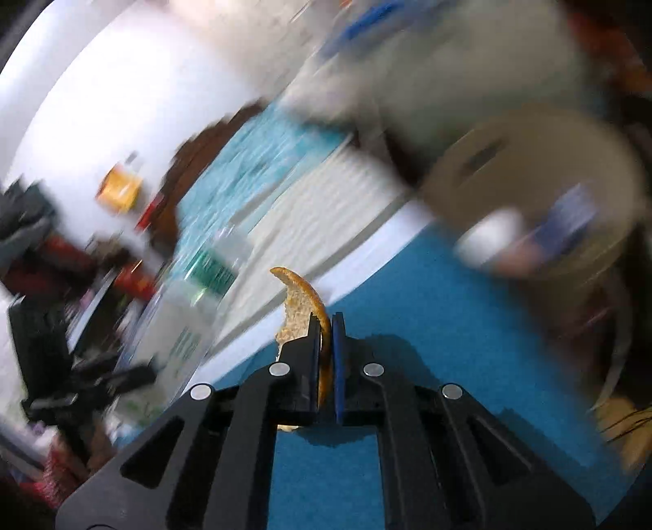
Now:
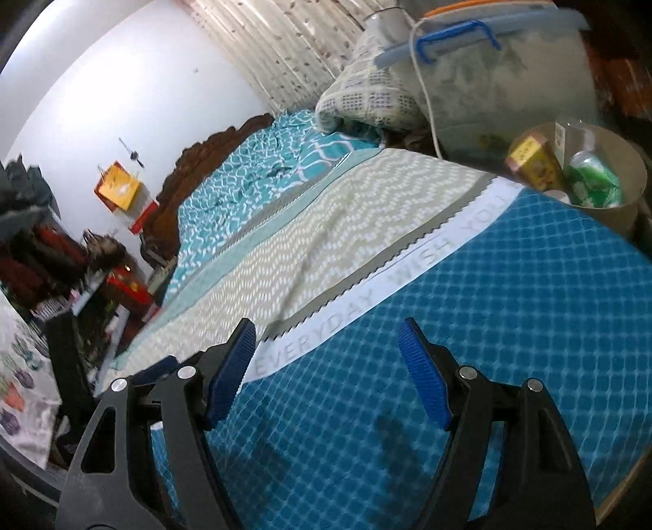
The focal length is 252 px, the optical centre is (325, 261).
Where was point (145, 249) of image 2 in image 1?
[154, 242]
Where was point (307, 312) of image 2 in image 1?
[229, 336]
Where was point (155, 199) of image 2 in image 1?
[158, 193]
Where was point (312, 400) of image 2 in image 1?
hidden
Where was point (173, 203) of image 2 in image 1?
[175, 195]
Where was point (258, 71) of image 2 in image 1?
[244, 60]
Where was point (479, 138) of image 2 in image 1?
[434, 131]
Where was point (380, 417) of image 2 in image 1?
hidden
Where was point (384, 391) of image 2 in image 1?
hidden
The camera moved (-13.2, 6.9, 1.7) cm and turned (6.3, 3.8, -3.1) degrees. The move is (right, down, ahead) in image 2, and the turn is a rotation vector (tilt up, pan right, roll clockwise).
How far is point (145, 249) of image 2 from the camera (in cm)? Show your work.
Match in image 1: (154, 242)
Lens distortion: too large to triangulate
Depth by eye ~ 188.3 cm
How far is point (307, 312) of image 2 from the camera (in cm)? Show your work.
Match in image 1: (229, 336)
Lens distortion: too large to triangulate
Depth by eye ~ 26.3 cm
